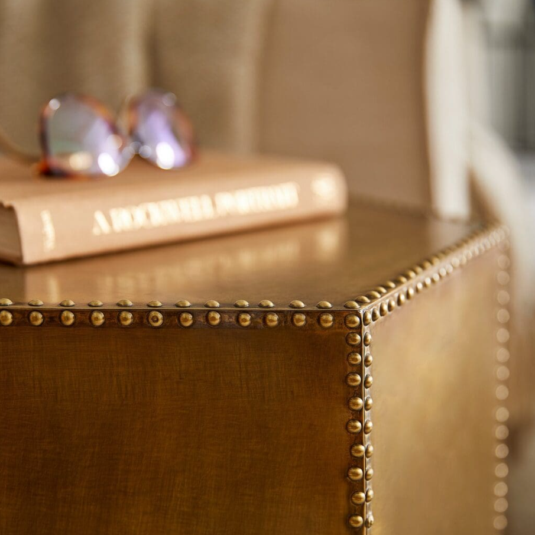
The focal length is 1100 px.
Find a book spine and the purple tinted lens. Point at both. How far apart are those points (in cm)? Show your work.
Book spine: pixel (173, 211), depth ≈ 82.8 cm
Purple tinted lens: pixel (81, 139), depth ≈ 86.4 cm
Offset in the image plane ≈ 9.5 cm
Depth offset = 86.4 − 82.8 = 3.6 cm
Straight-line distance = √(offset in the image plane² + depth offset²) = √(9.5² + 3.6²) = 10.2 cm
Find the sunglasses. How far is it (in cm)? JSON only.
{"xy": [110, 138], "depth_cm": 87.8}
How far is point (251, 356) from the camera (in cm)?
67.8
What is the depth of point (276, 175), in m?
0.893
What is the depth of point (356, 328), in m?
0.675
